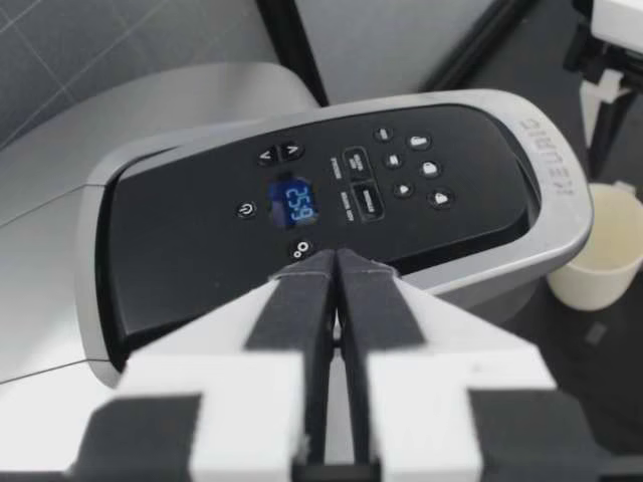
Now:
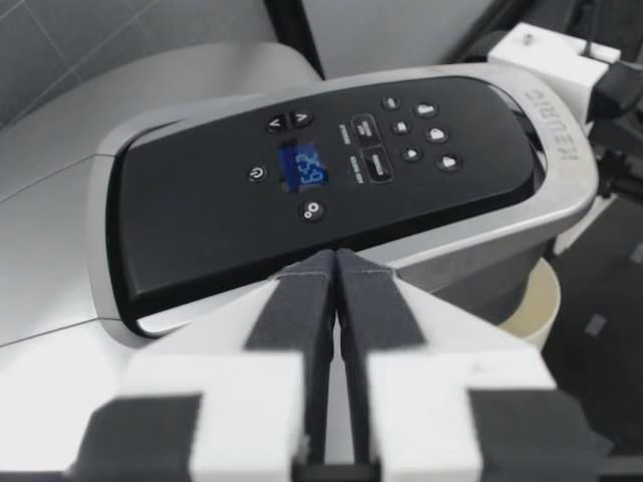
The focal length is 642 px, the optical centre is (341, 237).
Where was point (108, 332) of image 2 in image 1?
[96, 375]
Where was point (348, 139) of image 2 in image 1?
[339, 173]
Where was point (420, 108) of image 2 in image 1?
[413, 140]
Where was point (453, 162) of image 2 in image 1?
[446, 198]
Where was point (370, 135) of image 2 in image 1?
[361, 168]
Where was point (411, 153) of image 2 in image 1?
[403, 188]
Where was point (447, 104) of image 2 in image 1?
[441, 136]
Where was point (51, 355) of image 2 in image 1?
[41, 397]
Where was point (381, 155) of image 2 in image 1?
[372, 190]
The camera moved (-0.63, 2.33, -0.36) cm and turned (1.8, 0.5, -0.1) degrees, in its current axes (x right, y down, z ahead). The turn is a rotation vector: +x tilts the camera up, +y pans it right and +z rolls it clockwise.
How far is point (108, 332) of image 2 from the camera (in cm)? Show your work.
In image 1: (96, 375)
Lens distortion: small
With the camera's turn undone = (96, 375) rotated by (-1.8, -0.5, 0.1) degrees = (87, 396)
Shift in y = 396 − 332 = 64 px
Pixels from centre = 396 − 237 = 159 px
Depth = (focal length × move down − pixels from centre × move ahead) / shift = (642 × 2.33 − 159 × (-0.36)) / 64 = (1495.86 − (-57.24)) / 64 = 1553.1 / 64 = 24.3 cm
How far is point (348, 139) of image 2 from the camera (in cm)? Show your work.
In image 1: (339, 173)
Lens distortion: small
With the camera's turn undone = (339, 173) rotated by (-1.8, -0.5, 0.1) degrees = (334, 193)
Shift in y = 193 − 139 = 54 px
Pixels from centre = 193 − 237 = -44 px
Depth = (focal length × move down − pixels from centre × move ahead) / shift = (642 × 2.33 − (-44) × (-0.36)) / 54 = (1495.86 − 15.84) / 54 = 1480.02 / 54 = 27.4 cm
